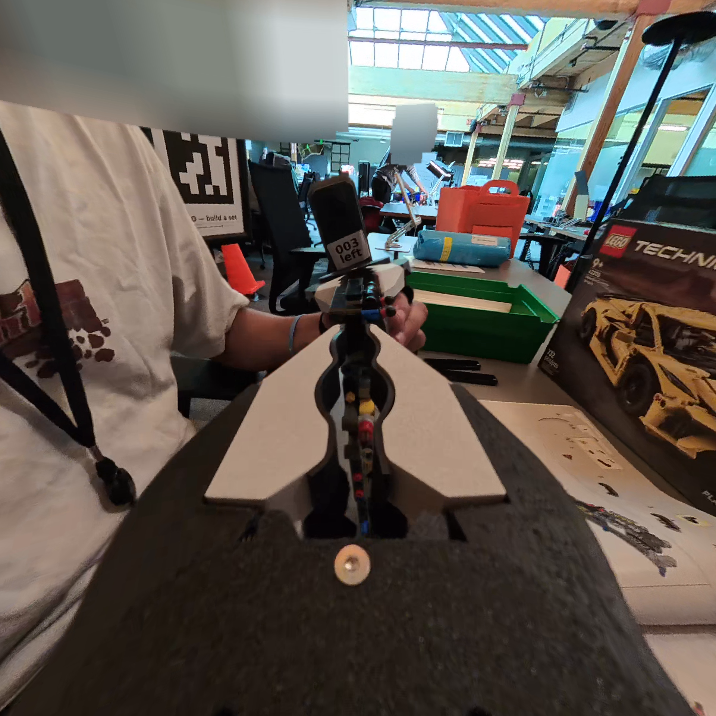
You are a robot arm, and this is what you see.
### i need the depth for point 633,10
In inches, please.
about 139.5 in

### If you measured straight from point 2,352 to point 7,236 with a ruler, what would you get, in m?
about 0.076 m

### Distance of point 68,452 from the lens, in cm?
about 23.6 cm

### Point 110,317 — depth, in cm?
about 26.4 cm

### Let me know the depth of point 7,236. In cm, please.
about 19.6 cm

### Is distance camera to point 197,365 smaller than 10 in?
no

